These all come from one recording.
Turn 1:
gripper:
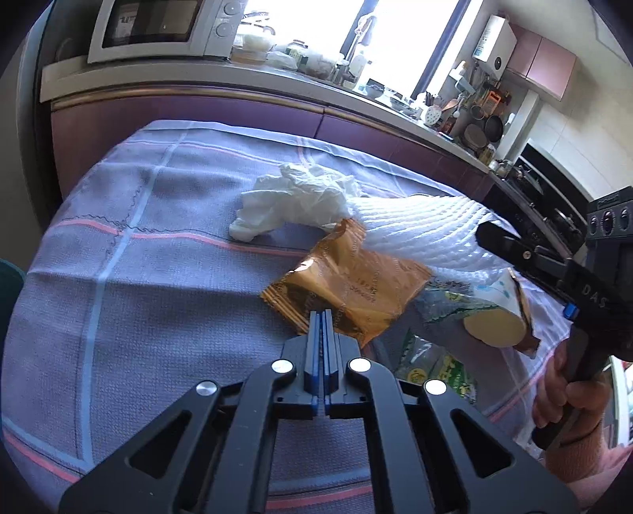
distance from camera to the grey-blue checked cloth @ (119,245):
11.6 cm
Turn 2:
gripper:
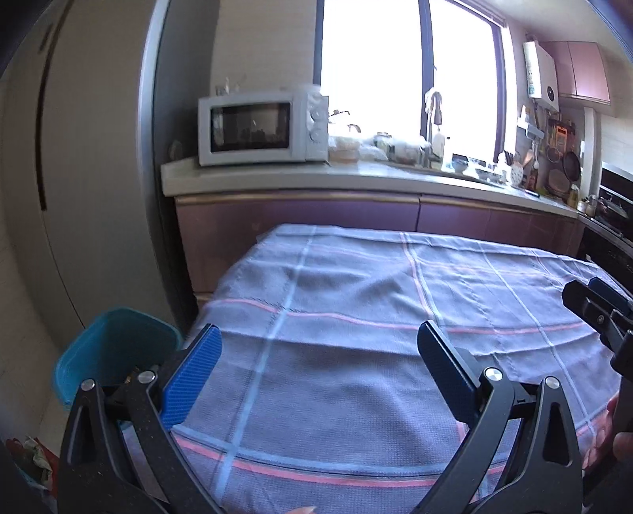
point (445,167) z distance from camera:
117.8 cm
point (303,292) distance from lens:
28.0 cm
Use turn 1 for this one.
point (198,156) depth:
21.5 cm
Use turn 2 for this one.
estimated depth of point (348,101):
110.6 cm
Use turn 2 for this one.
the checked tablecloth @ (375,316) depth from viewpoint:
24.7 cm
